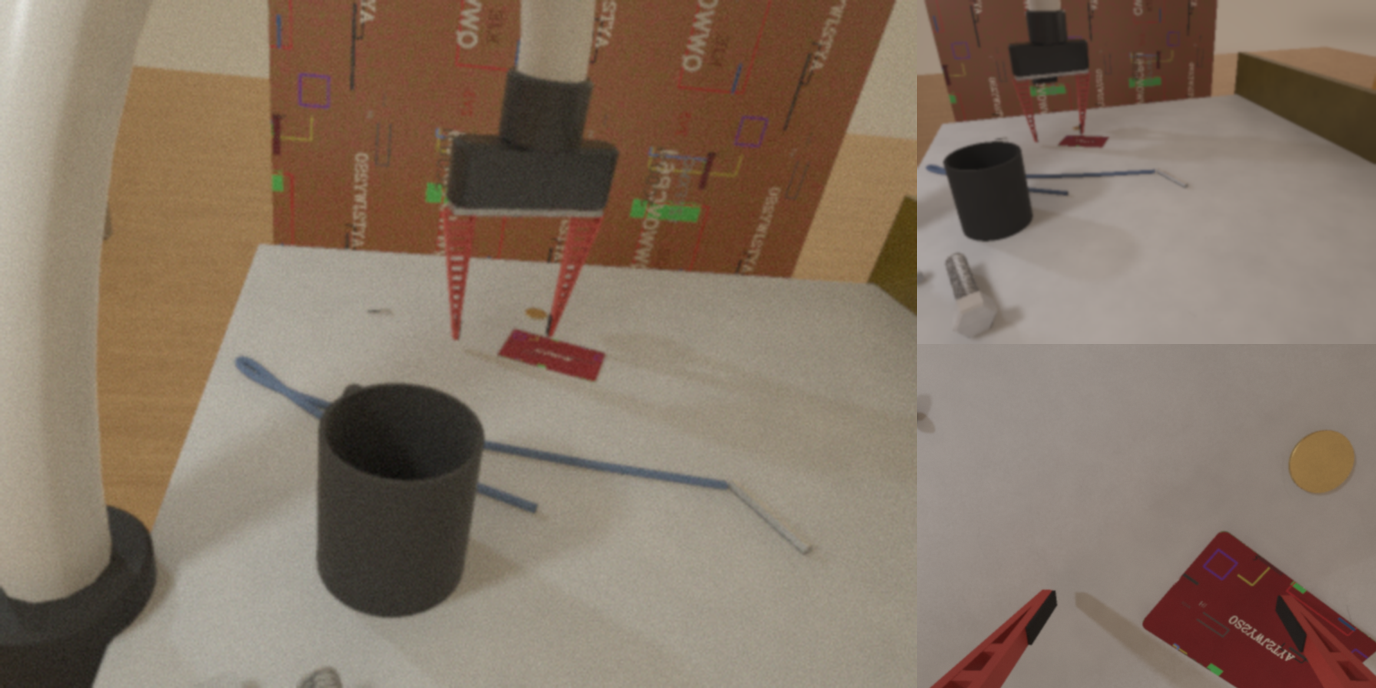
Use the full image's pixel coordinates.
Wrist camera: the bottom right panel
From this vantage point, how far off is the spot at <957, 569>?
=> ~11.3 centimetres
Tell me how far into the scene the spot at <948, 514> sits, measured from the camera.
=> ~10.7 centimetres
How far is the spot at <1181, 424> from where the picture was taken?
=> ~8.9 centimetres
Estimate how far the spot at <1131, 535> lies from the coin located at <1321, 461> in the physical scene.
=> ~7.2 centimetres
